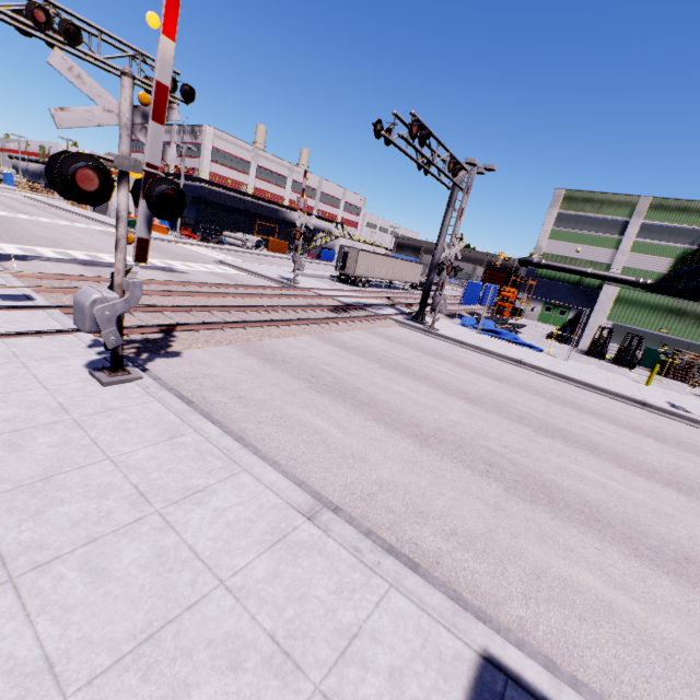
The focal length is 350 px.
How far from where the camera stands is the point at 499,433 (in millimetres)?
8961

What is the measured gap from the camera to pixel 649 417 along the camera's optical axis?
13.5 m

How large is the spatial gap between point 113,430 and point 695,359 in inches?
1201

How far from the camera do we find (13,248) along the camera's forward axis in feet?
56.6

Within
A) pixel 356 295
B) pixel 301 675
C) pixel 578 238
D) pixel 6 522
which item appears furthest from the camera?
pixel 578 238

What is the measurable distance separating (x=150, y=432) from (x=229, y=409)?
1825 mm

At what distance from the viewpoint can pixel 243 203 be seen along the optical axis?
5628cm

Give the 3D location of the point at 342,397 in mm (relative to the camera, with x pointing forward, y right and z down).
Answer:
(8961, -182, 1218)

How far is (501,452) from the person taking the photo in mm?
8000

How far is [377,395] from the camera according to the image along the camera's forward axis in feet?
31.5

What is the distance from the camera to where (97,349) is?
7801 millimetres

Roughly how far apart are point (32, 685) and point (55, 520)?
1.61 meters

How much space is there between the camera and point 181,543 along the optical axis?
12.3 feet

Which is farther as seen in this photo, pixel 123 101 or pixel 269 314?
pixel 269 314

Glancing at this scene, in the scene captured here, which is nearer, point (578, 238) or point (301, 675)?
point (301, 675)

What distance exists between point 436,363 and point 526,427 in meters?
4.89

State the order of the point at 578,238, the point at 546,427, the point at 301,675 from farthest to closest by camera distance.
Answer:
the point at 578,238 > the point at 546,427 > the point at 301,675

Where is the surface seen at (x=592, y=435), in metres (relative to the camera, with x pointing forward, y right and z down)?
(10.27, 7.11, 2.52)

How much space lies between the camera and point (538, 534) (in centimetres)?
558

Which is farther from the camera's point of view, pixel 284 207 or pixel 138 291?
pixel 284 207

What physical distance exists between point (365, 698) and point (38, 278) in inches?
630

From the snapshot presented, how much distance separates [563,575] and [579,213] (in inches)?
1785

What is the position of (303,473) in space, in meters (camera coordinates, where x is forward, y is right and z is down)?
(5.74, -0.76, 2.02)
